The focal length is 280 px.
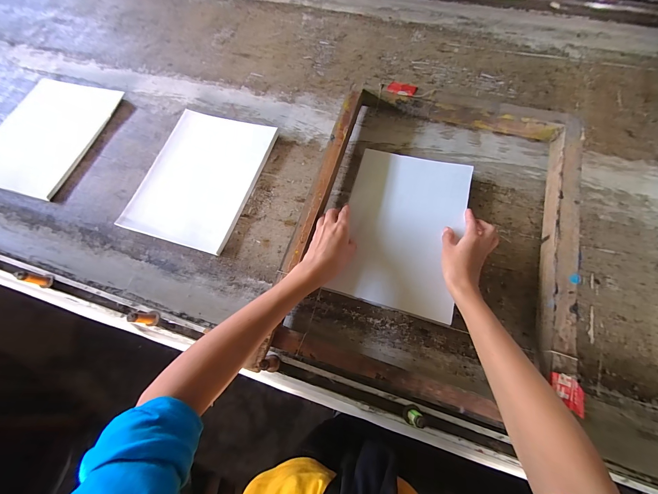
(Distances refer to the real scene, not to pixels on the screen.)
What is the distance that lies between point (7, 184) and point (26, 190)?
1.78 inches

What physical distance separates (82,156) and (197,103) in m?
0.25

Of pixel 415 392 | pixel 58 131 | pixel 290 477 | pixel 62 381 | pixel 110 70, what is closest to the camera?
pixel 415 392

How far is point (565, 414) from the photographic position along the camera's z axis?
0.26m

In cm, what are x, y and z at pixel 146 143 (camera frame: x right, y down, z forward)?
(-37.3, -21.0, 57.3)

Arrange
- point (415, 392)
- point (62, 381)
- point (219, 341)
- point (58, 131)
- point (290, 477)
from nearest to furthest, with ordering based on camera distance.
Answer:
1. point (219, 341)
2. point (415, 392)
3. point (290, 477)
4. point (58, 131)
5. point (62, 381)

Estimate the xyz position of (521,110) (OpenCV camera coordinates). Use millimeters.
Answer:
(333, -236, 486)

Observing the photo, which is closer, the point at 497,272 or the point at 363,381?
the point at 363,381

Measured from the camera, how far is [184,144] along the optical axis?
547 millimetres

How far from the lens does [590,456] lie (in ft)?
0.78

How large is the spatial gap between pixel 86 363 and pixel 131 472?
4.372 feet

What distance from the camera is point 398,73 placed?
602 millimetres

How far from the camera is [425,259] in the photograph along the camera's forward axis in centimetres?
44.1

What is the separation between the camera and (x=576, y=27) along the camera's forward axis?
620 millimetres

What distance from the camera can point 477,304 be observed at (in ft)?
1.14

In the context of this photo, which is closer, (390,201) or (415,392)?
(415,392)

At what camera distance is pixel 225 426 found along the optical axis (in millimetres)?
1120

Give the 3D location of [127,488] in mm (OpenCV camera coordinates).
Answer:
(-141, 168, 196)

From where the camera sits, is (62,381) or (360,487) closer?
(360,487)

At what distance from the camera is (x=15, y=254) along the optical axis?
1.640 feet

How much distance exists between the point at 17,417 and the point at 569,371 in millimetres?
1556

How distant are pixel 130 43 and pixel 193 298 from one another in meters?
0.69

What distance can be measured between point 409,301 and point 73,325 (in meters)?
1.63
